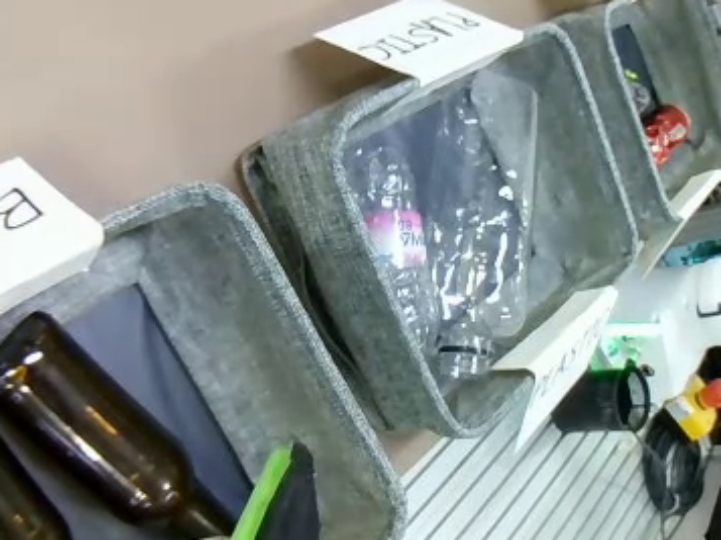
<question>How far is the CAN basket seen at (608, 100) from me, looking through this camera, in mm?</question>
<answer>630 mm.</answer>
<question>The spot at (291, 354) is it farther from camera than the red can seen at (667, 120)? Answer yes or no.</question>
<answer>No</answer>
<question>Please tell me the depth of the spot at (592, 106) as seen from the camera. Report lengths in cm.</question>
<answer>About 58.1 cm.</answer>
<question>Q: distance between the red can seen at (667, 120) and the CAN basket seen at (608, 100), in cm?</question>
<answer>Looks like 19.4 cm.</answer>
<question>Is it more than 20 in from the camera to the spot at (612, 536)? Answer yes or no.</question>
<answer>Yes</answer>
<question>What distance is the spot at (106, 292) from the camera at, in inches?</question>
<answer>It's 15.9 in away.</answer>
